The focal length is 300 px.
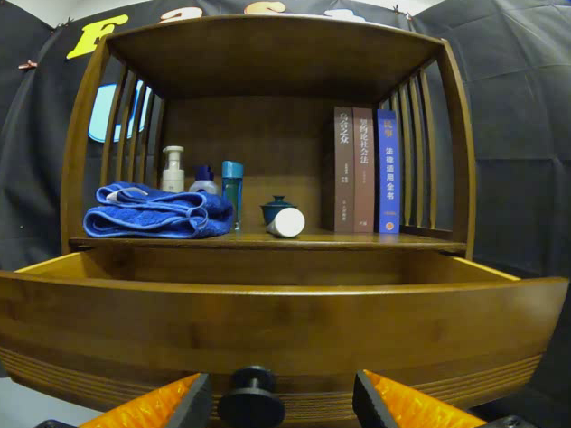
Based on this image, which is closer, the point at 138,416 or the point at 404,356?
the point at 138,416

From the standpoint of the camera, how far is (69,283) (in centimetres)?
15.0

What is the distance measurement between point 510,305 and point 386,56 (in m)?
0.50

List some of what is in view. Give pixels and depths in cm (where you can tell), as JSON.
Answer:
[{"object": "folded blue towel", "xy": [158, 211], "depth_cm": 34.5}, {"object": "pump bottle", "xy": [173, 170], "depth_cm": 54.8}, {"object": "countertop", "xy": [423, 241], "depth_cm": 35.7}, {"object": "small dark lidded cup", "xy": [276, 209]}, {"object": "wooden drawer", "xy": [269, 323], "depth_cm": 15.3}, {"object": "teal bottle", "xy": [232, 183], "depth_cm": 54.5}]

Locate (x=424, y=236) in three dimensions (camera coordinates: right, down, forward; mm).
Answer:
(233, 36, 460)

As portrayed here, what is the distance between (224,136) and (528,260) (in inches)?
35.62

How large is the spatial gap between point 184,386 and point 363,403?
88 millimetres

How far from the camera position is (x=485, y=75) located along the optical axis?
31.15 inches

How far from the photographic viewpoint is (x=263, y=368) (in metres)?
0.15

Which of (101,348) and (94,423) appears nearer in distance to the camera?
(94,423)

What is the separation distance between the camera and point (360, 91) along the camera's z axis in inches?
24.80

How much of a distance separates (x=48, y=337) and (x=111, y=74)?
129.1cm

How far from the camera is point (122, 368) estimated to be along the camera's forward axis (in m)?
0.15

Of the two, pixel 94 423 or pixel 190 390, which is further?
pixel 190 390

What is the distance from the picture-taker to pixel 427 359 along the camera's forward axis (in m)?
0.16

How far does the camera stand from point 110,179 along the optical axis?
1.473 ft

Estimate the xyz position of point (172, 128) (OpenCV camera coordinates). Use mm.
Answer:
(-278, -254, 678)

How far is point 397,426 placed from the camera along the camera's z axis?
0.07 metres
